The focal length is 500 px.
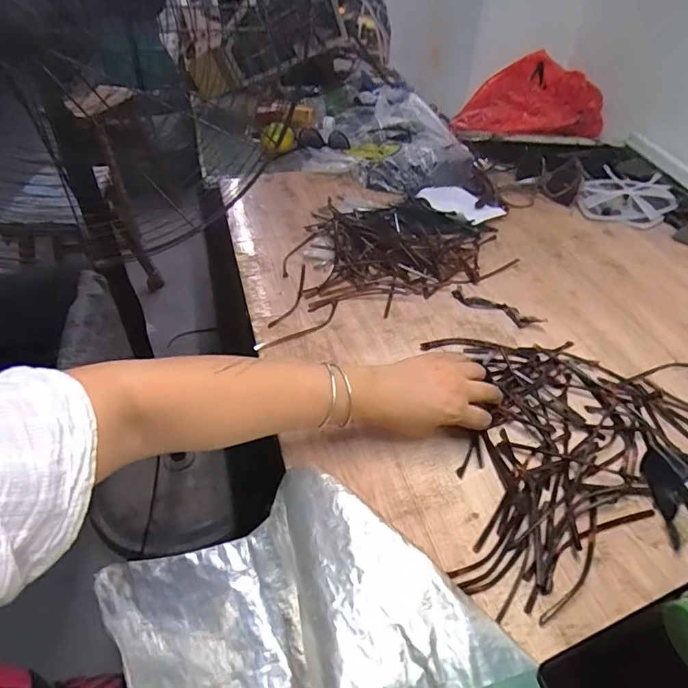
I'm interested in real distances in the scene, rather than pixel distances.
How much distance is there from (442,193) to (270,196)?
0.306 metres

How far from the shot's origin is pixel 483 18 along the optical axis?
3.506ft

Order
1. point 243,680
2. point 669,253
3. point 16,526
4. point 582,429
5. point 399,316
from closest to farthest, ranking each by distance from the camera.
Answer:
point 16,526 < point 243,680 < point 582,429 < point 399,316 < point 669,253

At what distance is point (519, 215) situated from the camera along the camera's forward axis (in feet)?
2.794

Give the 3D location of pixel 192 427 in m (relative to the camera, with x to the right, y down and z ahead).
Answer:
(-0.111, 0.061, 0.365)

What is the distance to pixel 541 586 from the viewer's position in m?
0.405

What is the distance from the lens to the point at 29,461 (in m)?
0.235

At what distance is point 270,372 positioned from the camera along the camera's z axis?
1.308 feet

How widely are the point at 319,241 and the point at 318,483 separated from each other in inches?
16.58

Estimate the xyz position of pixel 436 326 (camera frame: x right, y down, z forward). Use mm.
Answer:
(120, -23, 646)

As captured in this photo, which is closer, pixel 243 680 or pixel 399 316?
pixel 243 680

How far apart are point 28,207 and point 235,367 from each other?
1300mm

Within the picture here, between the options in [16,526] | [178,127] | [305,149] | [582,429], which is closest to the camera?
[16,526]

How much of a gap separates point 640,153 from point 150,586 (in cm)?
105.8

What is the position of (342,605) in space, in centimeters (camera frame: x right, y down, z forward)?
(-0.1, 19.9, 37.9)

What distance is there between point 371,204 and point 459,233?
166 millimetres

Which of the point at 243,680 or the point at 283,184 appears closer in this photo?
the point at 243,680

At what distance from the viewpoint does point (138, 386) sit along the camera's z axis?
1.111ft

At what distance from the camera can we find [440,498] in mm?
465

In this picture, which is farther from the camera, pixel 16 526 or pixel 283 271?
pixel 283 271

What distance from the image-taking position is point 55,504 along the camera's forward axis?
24.9 cm

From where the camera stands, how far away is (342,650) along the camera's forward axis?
0.357m

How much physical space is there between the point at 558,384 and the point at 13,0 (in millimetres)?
699
